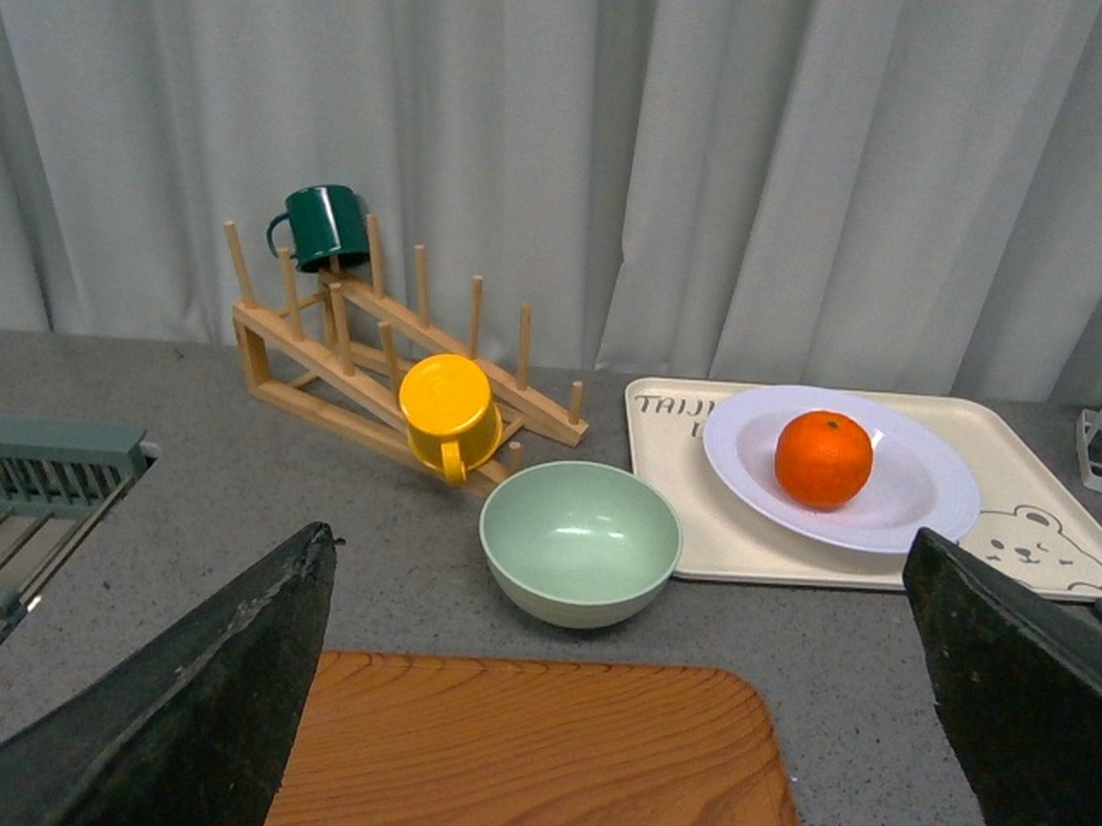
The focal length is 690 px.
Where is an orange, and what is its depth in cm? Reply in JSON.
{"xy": [825, 460], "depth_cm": 52.9}
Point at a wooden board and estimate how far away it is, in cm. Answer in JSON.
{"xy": [519, 742], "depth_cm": 37.6}
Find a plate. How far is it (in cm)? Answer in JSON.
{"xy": [915, 489], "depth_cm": 60.1}
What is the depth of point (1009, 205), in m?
0.645
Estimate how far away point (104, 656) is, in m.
0.419
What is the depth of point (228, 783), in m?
0.074
